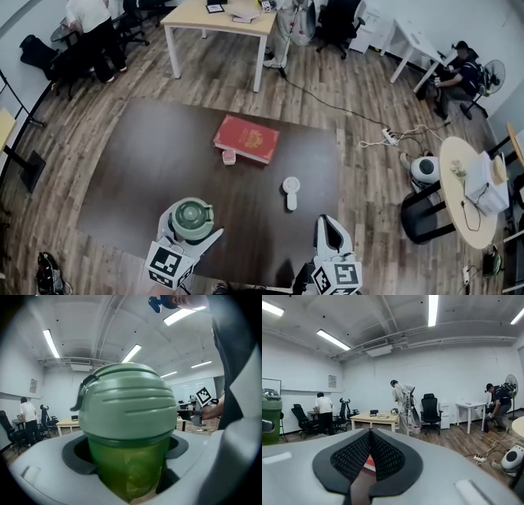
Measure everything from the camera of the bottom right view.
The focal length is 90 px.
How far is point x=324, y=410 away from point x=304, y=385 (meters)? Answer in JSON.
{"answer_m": 1.38}
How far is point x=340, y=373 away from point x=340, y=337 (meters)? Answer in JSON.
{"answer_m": 1.91}
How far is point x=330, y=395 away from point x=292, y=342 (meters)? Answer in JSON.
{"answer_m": 2.67}
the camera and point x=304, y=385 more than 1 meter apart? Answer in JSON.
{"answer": true}
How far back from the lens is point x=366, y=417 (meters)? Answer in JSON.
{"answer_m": 1.95}
